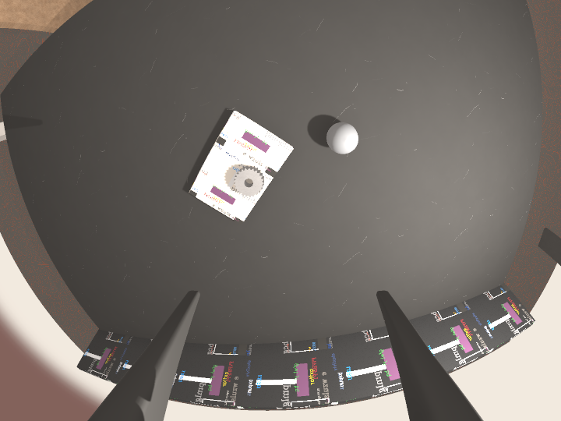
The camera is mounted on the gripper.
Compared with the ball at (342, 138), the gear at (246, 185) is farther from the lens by six centimetres.
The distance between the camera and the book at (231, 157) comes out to forty-one centimetres.
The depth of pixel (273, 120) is forty centimetres.
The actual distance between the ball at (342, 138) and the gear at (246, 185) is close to nineteen centimetres.
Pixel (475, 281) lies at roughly fifty-eight centimetres from the camera.
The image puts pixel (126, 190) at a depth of forty-six centimetres.
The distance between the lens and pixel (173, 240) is fifty-two centimetres.
